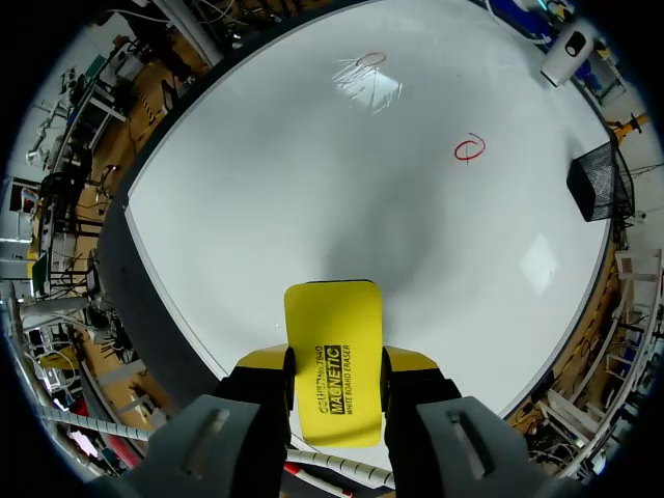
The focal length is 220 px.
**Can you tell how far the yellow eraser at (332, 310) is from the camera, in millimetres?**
97 mm

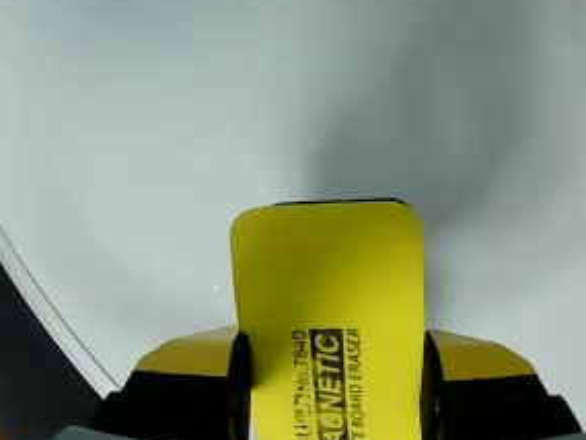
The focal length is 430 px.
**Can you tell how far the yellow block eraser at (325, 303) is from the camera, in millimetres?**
101 mm

